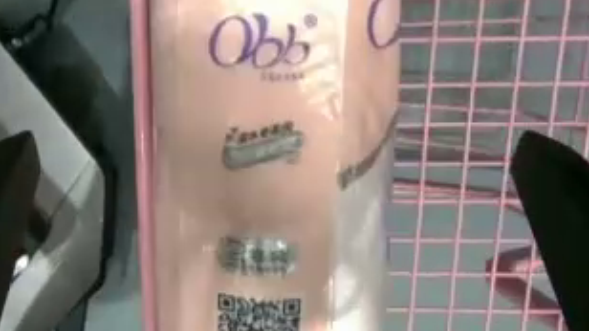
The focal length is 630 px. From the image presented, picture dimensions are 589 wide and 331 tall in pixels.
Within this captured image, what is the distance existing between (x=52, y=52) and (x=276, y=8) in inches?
30.62

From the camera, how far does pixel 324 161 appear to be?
0.640 feet

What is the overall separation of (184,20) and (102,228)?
25.71 inches

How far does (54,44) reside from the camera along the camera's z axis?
34.14 inches

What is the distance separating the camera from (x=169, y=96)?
7.72 inches

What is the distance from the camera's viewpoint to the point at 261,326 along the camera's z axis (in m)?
0.202

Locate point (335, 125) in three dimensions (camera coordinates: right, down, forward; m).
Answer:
(0.011, -0.012, 0.194)

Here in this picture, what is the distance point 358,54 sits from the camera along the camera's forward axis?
0.193 m

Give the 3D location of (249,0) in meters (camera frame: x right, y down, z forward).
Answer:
(-0.014, -0.047, 0.182)

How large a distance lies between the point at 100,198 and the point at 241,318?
62.3 centimetres

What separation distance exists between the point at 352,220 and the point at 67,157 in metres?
0.606

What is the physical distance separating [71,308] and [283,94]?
70.2cm

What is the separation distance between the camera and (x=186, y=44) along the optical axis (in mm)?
190

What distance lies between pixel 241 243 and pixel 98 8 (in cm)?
74.3

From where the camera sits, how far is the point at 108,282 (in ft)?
2.912

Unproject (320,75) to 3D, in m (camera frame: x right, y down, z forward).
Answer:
(0.007, -0.026, 0.188)

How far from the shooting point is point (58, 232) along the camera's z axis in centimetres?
75.5

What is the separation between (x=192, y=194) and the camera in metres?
0.200
